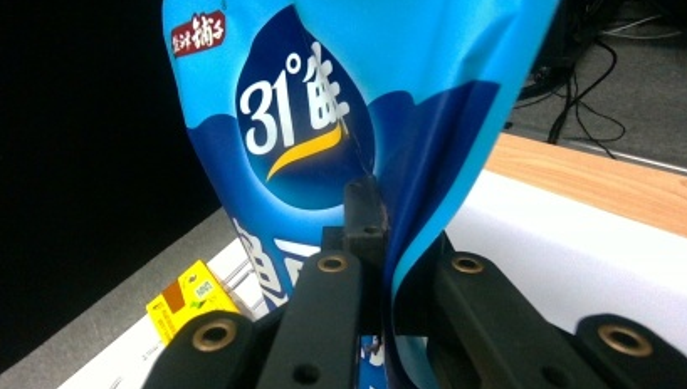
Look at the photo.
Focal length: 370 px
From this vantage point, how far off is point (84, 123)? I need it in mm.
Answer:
roughly 1012mm
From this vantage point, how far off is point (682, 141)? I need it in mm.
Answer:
roughly 1062mm
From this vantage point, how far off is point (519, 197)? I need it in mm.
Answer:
roughly 323mm
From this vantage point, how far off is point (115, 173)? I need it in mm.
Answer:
roughly 1112mm
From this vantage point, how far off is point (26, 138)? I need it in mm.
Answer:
roughly 938mm
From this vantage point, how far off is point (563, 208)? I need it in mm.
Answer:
roughly 301mm
